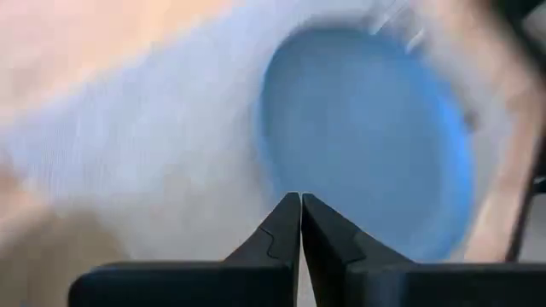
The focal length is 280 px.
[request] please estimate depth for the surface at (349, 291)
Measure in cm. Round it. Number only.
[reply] 6
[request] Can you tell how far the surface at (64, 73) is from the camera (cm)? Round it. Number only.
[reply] 20
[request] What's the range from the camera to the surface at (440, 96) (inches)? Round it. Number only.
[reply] 15
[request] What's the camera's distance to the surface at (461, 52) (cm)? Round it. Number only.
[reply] 44
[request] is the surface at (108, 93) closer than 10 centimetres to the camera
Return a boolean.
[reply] false
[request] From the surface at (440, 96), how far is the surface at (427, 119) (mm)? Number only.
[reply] 50
